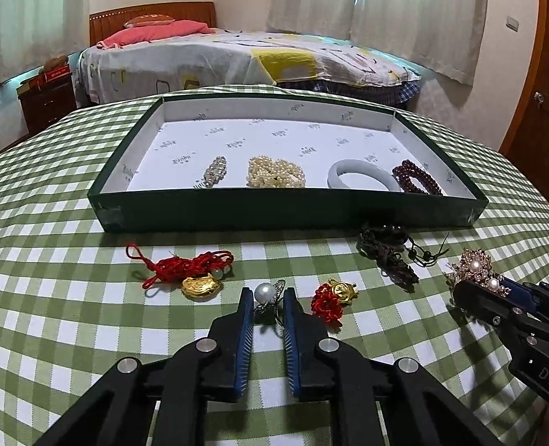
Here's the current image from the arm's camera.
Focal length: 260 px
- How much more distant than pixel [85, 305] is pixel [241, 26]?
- About 190.1 centimetres further away.
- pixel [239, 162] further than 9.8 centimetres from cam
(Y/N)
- Y.
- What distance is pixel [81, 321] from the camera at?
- 10.8 centimetres, roughly.
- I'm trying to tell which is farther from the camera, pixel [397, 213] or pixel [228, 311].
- Pixel [397, 213] is farther.
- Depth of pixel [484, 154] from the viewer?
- It's roughly 41.4 centimetres from the lens.
